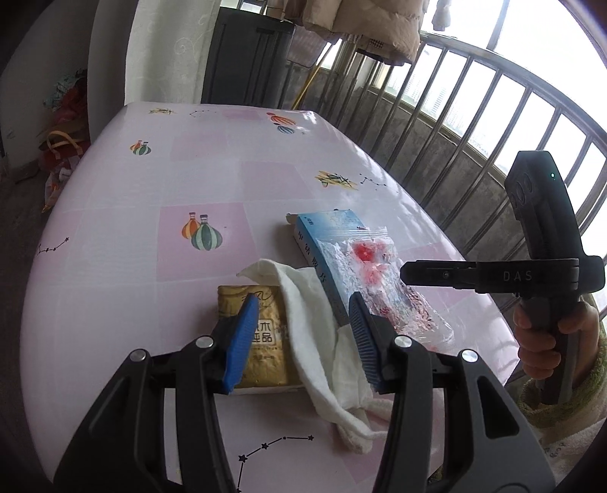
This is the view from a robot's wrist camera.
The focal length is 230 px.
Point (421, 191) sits 102.0 centimeters from the camera.
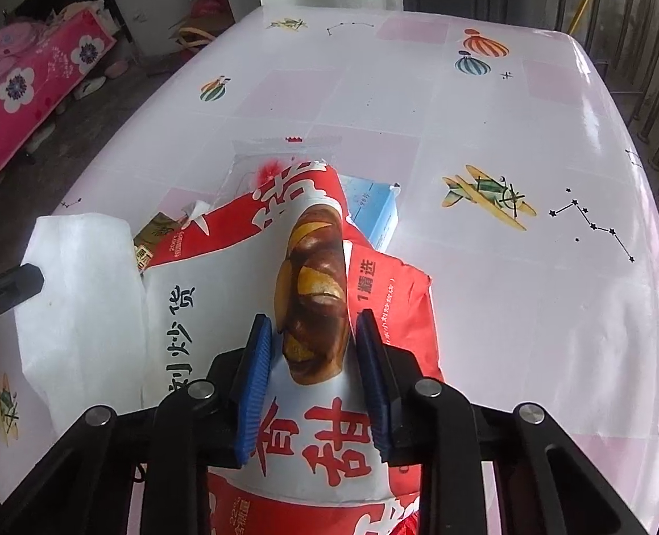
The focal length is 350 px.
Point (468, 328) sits 18.5 centimeters from the camera.
